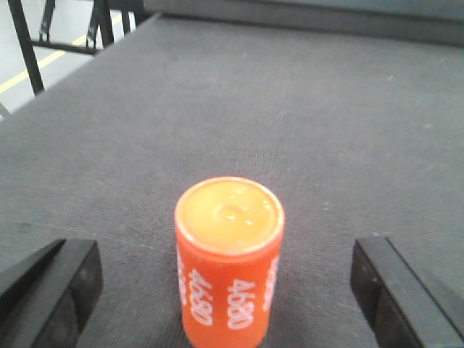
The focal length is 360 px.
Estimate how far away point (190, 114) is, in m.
0.36
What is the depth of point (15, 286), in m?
0.08
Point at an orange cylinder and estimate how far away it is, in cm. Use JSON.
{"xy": [229, 217], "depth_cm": 14.0}
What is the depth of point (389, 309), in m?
0.08
